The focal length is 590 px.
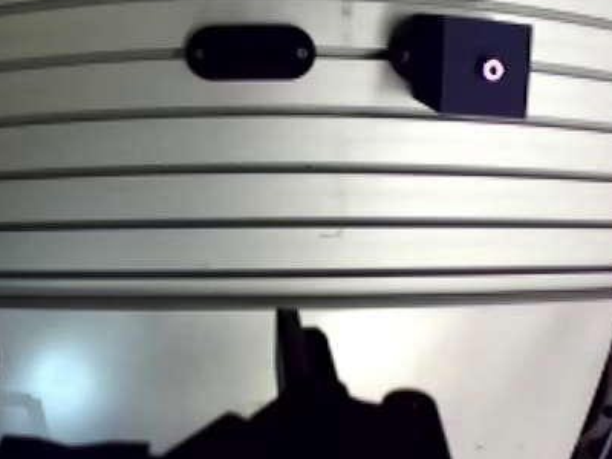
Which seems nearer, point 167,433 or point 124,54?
point 124,54

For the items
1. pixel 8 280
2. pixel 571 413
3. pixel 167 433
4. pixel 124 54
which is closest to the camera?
pixel 124 54

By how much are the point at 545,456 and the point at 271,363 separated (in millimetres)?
383

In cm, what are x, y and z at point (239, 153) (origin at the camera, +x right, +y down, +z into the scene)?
(-5.6, -6.5, 49.6)

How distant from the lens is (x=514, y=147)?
518 mm

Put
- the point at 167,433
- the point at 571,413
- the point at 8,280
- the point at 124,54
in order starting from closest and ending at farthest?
the point at 124,54 → the point at 8,280 → the point at 167,433 → the point at 571,413

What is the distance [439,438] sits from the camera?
108 mm

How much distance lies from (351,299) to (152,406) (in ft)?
0.755

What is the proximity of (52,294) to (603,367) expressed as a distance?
61.3cm

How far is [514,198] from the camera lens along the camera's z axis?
0.536 meters

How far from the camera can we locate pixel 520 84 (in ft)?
1.395

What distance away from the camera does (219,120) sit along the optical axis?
48.4cm

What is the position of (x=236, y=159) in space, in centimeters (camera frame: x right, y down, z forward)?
(-5.9, -5.9, 49.7)

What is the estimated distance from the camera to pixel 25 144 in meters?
0.471

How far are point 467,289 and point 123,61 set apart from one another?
38.5cm

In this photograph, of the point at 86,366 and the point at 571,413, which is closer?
the point at 86,366

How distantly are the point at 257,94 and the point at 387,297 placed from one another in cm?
22.7

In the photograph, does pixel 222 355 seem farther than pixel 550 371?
No

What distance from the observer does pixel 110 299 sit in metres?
0.529

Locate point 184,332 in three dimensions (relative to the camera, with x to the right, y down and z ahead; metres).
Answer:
(-0.114, 0.097, 0.540)

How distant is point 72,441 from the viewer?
57.4 cm

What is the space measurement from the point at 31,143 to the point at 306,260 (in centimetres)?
27.1

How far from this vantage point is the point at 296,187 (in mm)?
511
